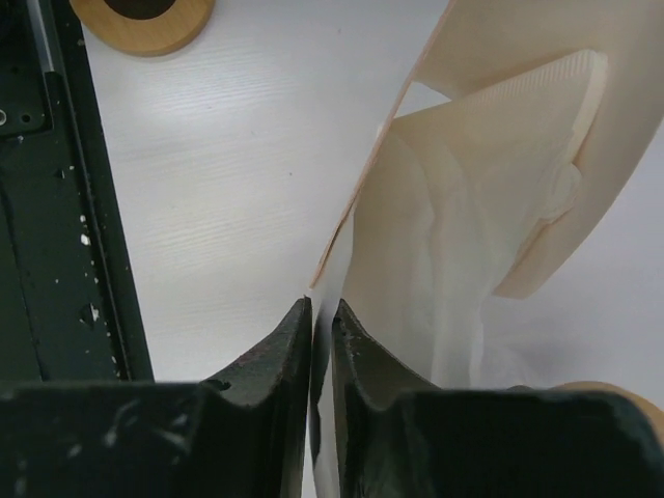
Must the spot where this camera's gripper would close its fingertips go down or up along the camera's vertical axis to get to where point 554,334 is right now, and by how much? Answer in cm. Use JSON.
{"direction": "down", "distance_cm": 5.7}

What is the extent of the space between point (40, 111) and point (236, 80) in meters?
0.165

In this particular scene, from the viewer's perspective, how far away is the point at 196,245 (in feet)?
1.171

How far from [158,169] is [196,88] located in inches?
3.07

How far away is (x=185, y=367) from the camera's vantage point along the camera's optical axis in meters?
0.361

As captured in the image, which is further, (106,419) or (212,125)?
(212,125)

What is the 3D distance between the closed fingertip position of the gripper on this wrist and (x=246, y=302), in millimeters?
225

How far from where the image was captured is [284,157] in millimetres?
359

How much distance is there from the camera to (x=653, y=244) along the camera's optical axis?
38.2 cm

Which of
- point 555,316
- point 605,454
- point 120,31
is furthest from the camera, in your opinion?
point 555,316

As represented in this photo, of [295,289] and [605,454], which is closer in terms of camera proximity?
[605,454]

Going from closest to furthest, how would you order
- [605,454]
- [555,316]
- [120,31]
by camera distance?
1. [605,454]
2. [120,31]
3. [555,316]

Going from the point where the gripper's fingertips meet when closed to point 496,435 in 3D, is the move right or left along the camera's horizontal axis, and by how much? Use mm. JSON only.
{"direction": "right", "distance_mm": 17}

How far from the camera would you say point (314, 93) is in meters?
0.358

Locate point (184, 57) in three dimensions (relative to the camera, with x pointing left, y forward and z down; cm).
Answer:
(12.9, 35.0, -16.9)

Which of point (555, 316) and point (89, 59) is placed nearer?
point (89, 59)

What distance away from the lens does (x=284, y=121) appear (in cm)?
35.8

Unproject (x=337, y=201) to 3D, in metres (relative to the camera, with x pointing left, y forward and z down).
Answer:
(-0.005, 0.363, -0.045)

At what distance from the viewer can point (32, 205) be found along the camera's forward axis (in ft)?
1.127

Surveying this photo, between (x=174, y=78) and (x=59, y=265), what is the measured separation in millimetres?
190

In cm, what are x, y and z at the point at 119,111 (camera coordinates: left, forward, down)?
(18.4, 34.9, -12.2)

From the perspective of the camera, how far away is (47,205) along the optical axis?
345 millimetres

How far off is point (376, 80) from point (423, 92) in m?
0.044

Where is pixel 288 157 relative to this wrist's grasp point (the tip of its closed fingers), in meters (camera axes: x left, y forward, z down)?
(0.034, 0.210, -0.104)

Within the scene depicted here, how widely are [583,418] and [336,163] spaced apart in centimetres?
34.2

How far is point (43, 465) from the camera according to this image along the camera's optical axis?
0.030m

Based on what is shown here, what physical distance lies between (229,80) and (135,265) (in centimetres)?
18.1
